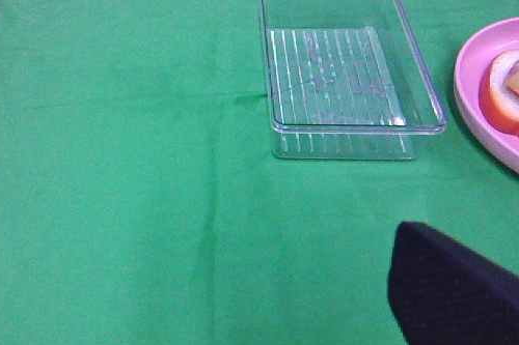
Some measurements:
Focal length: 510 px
I need to know whether the slice at pixel x=499, y=99 is less than 80cm from the hand's fingertips. (yes/no)
yes
